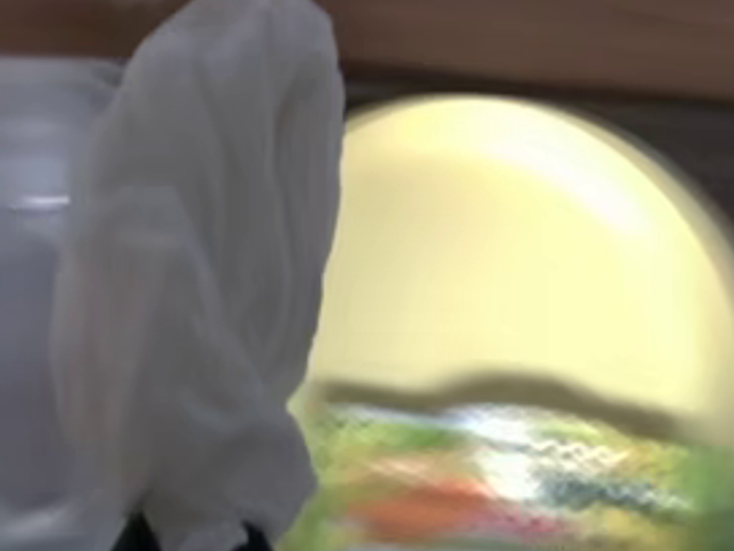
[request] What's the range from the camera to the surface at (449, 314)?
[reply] 31.0 cm
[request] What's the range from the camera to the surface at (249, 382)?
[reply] 9.3 cm
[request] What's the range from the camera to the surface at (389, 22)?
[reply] 32.7 cm
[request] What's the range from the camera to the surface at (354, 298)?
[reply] 30.2 cm
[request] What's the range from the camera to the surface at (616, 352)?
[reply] 32.3 cm
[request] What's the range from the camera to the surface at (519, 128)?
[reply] 31.1 cm
